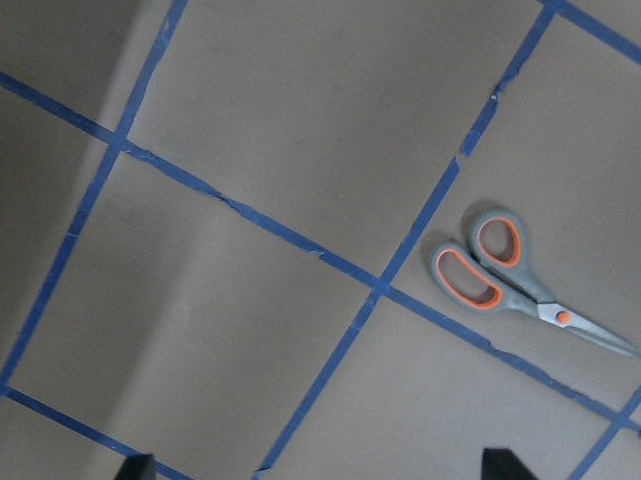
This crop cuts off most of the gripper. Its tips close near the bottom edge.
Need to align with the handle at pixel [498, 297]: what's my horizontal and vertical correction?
Right: 15.2 cm and up: 1.3 cm

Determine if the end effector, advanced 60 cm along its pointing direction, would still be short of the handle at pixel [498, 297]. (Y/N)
N

